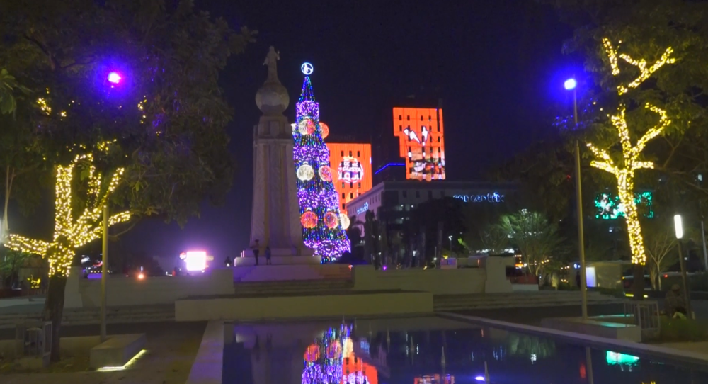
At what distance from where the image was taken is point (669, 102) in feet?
57.5

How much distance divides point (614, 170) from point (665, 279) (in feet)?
103

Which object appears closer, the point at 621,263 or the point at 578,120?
the point at 578,120

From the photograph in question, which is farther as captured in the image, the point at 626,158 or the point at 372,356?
the point at 626,158

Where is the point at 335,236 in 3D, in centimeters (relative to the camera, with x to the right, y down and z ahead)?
(-171, 409, 6019)

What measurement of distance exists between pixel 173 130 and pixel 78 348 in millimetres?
5647

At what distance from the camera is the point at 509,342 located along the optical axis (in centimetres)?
1591

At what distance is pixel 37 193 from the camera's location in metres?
19.6

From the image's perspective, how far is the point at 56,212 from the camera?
14.9 m

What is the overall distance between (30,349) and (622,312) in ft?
64.5

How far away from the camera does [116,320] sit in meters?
25.3

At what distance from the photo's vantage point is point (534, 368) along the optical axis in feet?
39.0

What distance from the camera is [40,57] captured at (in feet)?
44.1

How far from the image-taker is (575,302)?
30281 mm

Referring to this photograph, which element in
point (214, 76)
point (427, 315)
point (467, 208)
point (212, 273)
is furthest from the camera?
point (467, 208)

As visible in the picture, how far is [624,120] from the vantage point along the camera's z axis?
17984mm

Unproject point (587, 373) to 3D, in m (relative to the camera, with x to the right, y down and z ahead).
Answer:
(3.98, 3.09, 11.26)

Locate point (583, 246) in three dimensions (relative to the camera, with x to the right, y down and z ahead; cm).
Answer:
(613, 147, 1770)

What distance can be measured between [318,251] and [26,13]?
47.4 meters

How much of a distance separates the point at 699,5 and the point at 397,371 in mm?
12412

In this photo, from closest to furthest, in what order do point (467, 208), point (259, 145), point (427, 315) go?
point (427, 315) → point (259, 145) → point (467, 208)

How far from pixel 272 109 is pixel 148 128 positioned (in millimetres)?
26285

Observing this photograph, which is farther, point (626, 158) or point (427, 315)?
point (427, 315)
